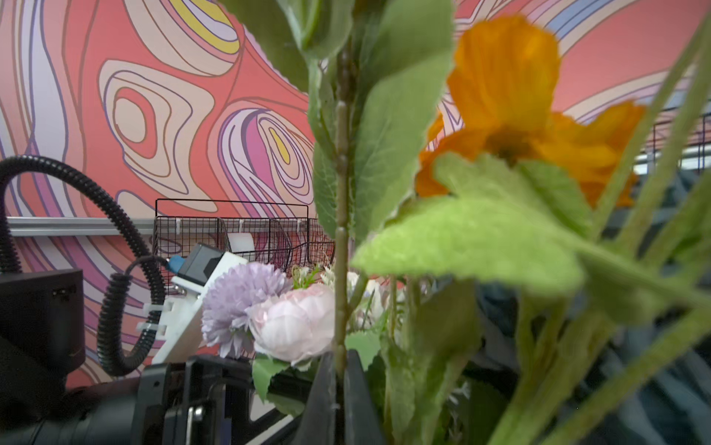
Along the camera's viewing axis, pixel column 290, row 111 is 0.72 meters out.
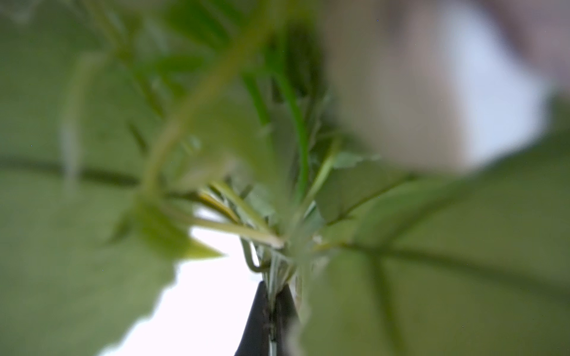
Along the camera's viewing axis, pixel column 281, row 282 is 0.07 meters out.
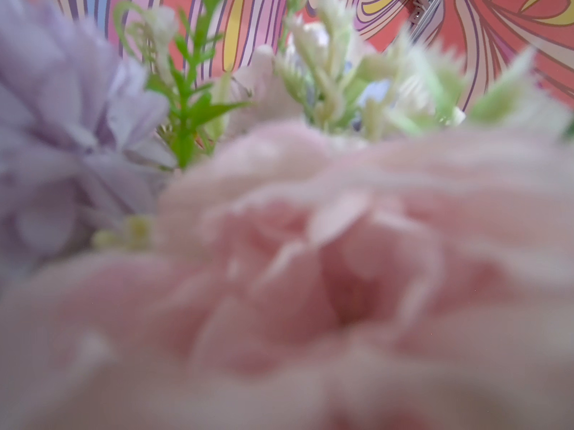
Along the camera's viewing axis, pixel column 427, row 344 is 0.04 meters out.
